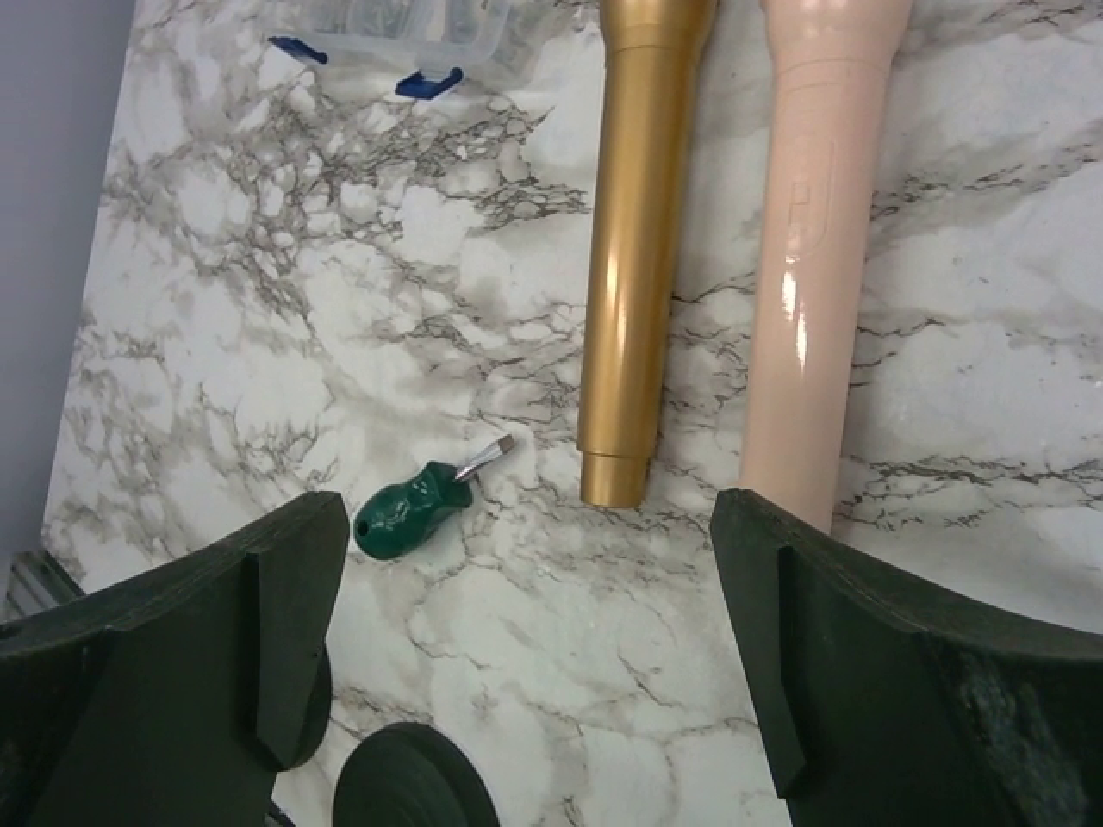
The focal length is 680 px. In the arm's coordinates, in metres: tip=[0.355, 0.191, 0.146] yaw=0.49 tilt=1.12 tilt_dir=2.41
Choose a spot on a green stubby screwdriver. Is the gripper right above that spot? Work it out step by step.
Green stubby screwdriver: at (411, 509)
Going straight down, the gripper lands at: (742, 505)
Gap right in the picture ≈ -0.149 m
Gap up in the picture ≈ 0.000 m
Picture right, in the arm's axes = (cos(yaw), sin(yaw)) = (cos(0.49), sin(0.49)) = (0.882, 0.471)
Picture up, in the arm's axes = (-sin(yaw), cos(yaw)) = (-0.471, 0.882)
Move = gap right × picture right + gap up × picture up = -0.149 × (0.882, 0.471) + 0.000 × (-0.471, 0.882) = (-0.131, -0.070) m
Goal = tip + move = (0.355, 0.191) + (-0.131, -0.070) = (0.224, 0.121) m
Length of the move = √((-0.131)² + (-0.070)²) = 0.149 m
Lined up (within 0.02 m)? 0.149 ≥ 0.02, so no
